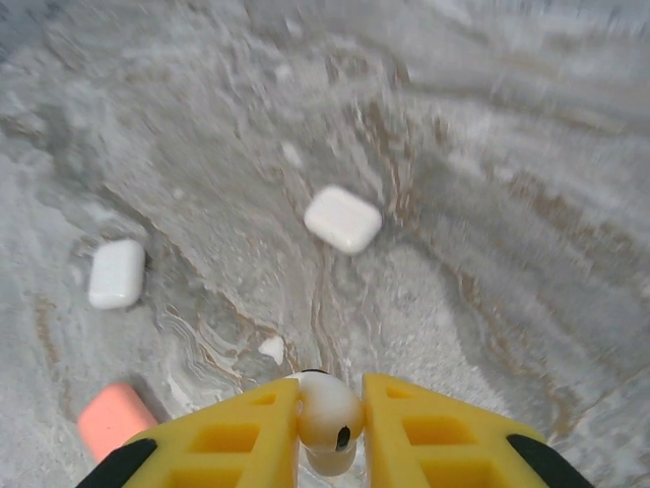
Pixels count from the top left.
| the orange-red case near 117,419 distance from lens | 276 millimeters |
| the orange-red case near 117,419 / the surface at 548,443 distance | 288 millimeters |
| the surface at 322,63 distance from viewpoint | 416 millimeters |
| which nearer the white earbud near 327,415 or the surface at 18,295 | the white earbud near 327,415 |
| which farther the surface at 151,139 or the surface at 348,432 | the surface at 151,139 |
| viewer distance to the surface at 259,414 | 72 millimeters |
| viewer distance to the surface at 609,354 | 260 millimeters |
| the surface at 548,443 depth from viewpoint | 246 millimeters |
